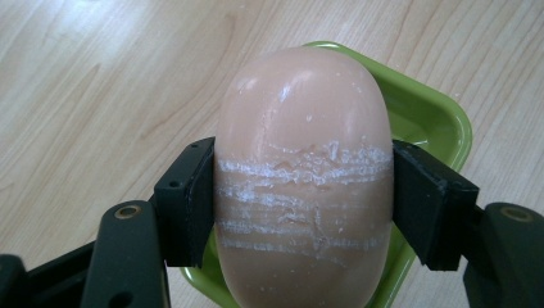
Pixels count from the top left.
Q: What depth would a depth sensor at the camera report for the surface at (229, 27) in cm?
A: Looking through the camera, the surface at (229, 27) is about 18.2 centimetres away.
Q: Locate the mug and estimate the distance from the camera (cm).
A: I can't find the mug in this picture.
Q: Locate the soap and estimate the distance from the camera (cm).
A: (300, 173), 7.2 centimetres
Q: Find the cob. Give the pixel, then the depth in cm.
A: I don't see the cob anywhere in the frame.
